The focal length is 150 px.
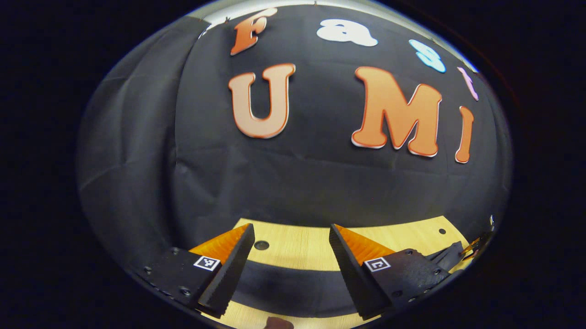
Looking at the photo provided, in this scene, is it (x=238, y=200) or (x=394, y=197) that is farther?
(x=238, y=200)

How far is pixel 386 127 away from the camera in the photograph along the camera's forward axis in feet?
1.136

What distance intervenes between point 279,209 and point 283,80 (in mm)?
531

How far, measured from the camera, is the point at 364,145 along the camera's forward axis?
387 mm

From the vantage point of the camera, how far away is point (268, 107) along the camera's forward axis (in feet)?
1.426

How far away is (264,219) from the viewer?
59.8 cm

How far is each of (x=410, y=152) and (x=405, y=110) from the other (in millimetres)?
144

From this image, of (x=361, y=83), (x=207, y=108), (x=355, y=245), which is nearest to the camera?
(x=355, y=245)

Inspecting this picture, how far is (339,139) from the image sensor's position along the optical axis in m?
0.410

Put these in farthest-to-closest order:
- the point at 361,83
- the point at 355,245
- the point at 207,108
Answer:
the point at 207,108, the point at 361,83, the point at 355,245

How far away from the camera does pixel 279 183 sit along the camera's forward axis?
1.714 feet

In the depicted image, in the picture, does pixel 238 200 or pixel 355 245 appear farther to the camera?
pixel 238 200

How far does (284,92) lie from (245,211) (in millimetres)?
558

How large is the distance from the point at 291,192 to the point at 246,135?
28.2 cm

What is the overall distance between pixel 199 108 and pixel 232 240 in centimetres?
59.1

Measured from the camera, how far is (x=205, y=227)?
593 millimetres

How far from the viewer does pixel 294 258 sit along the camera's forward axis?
1.277 ft

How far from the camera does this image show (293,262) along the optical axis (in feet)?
1.227

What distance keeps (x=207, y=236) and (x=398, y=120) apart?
3.184ft

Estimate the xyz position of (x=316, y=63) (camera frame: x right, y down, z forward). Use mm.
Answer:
(71, -360, 333)

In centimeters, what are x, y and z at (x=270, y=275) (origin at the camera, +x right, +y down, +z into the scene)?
(-6.5, 35.5, 31.4)

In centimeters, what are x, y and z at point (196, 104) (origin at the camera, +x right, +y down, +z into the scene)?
(-39.6, -29.5, 45.3)

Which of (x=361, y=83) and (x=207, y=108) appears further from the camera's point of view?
(x=207, y=108)
